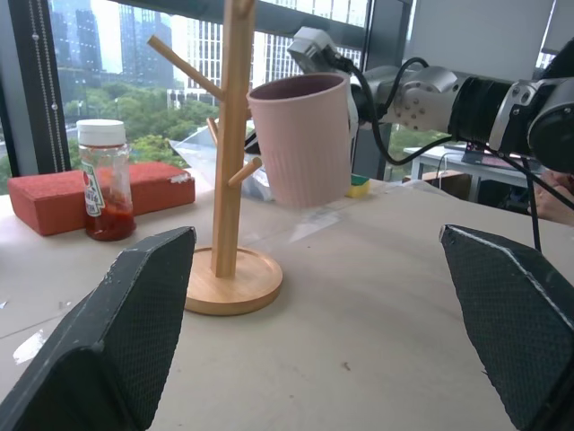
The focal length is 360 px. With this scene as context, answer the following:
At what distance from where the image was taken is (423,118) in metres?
0.37

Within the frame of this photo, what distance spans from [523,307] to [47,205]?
0.49m

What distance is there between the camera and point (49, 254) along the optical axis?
39.5 centimetres

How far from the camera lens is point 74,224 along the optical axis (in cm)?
45.5

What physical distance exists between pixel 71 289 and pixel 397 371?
301 mm

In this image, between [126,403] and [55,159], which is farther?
[55,159]

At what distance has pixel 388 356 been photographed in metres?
0.28

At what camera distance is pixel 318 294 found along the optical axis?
0.36 metres

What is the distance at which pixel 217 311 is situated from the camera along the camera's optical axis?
31.7 centimetres

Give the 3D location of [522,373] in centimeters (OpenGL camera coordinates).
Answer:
(4.5, -3.0, -6.7)

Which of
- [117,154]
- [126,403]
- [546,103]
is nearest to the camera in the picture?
[126,403]

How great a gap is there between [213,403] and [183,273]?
178 millimetres

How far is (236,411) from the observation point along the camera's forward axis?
8.88 inches

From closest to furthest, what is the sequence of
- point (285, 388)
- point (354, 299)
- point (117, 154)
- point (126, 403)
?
point (126, 403) → point (285, 388) → point (354, 299) → point (117, 154)

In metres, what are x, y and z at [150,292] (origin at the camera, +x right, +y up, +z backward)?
(-0.028, -0.015, -0.071)

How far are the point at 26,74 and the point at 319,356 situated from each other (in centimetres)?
72.9

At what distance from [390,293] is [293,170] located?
0.17m

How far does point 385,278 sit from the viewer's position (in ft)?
1.31

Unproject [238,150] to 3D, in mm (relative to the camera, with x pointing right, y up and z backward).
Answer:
(-42, 57, -306)

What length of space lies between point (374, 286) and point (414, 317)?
0.193ft

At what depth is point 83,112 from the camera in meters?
0.85
